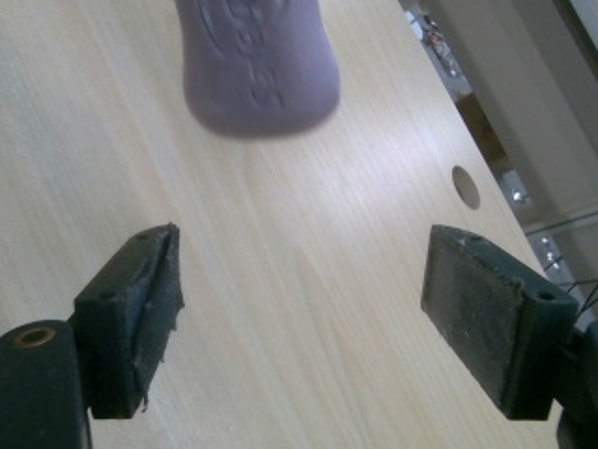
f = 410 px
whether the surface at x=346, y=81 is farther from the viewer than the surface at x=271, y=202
Yes

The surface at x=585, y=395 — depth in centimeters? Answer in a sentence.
The camera is separated from the surface at x=585, y=395 by 6.6 centimeters.

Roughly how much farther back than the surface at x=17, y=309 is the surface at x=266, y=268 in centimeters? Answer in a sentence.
Relative to the camera, the surface at x=266, y=268 is deeper than the surface at x=17, y=309 by 8.8 centimeters.

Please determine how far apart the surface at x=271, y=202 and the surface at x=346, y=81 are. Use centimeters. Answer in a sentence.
Taking depth into account, the surface at x=271, y=202 and the surface at x=346, y=81 are 16.9 centimeters apart.

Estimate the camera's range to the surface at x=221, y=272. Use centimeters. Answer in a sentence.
Judging by eye, the surface at x=221, y=272 is 21.0 centimeters from the camera.

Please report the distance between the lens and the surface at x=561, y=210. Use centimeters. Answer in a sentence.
The picture puts the surface at x=561, y=210 at a depth of 171.1 centimeters.

